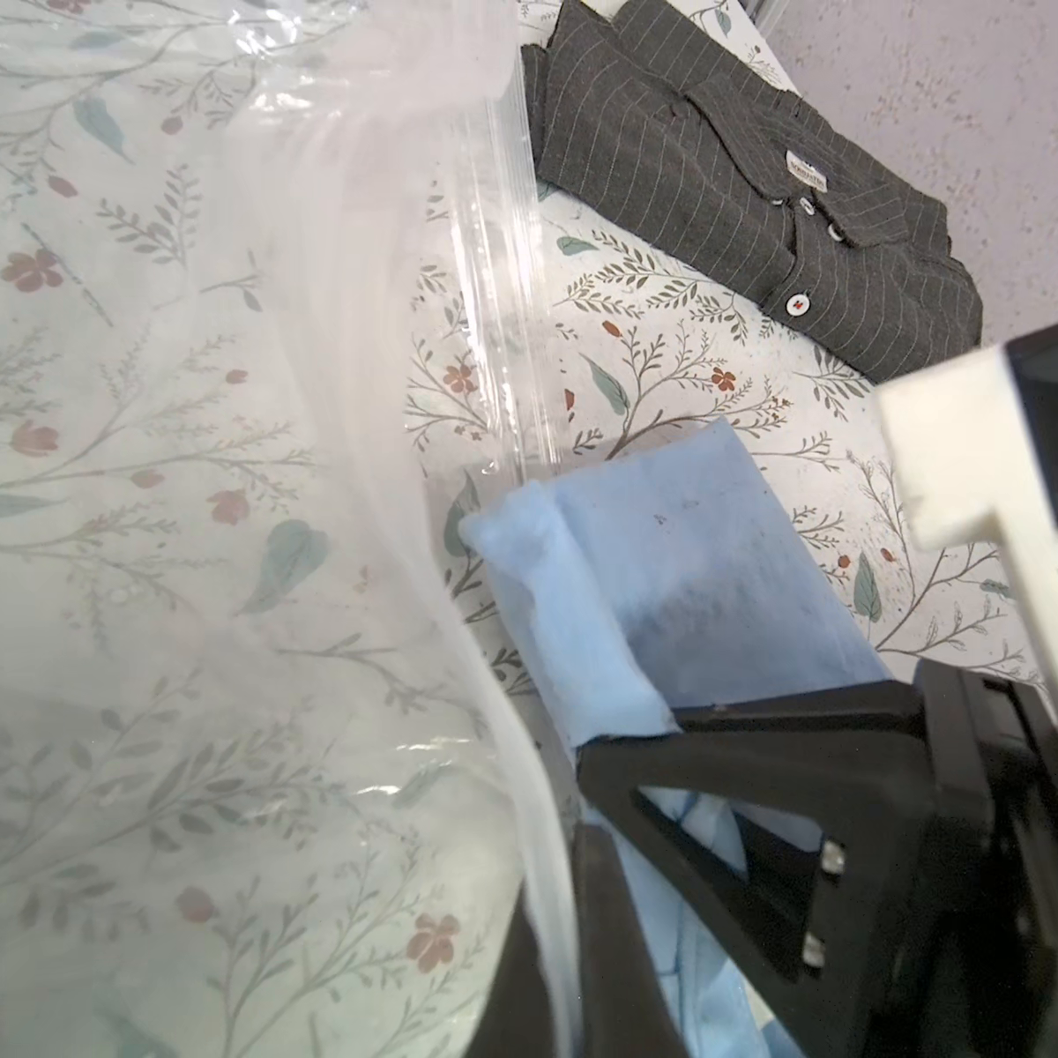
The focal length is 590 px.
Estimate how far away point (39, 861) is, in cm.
14.0
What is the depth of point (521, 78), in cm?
30.5
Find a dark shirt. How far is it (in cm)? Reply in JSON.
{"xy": [666, 134], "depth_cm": 31.9}
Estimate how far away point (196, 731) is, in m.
0.160
